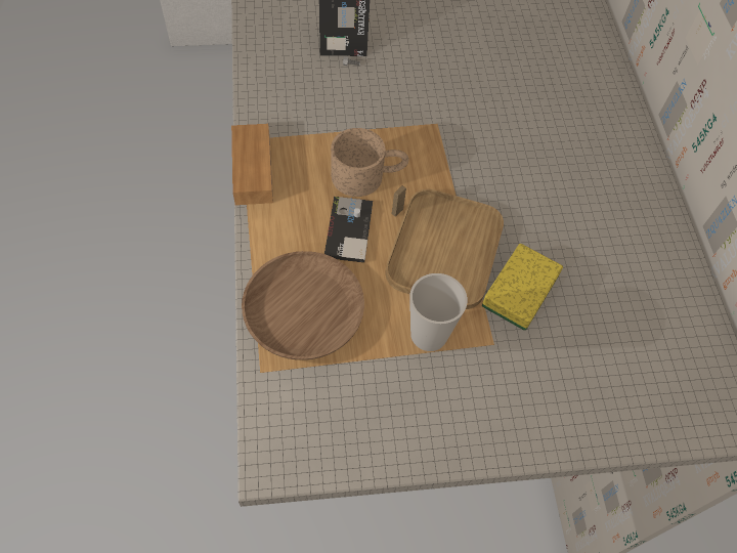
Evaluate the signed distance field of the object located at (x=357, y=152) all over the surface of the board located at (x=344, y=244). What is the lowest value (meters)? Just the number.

0.01

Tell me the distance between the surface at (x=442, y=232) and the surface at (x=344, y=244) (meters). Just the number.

0.14

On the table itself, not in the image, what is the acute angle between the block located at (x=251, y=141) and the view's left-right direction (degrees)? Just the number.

84

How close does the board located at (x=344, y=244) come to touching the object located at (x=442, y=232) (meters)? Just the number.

0.03

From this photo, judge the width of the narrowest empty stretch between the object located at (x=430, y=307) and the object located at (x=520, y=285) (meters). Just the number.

0.06

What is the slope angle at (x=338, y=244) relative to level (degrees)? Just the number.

0

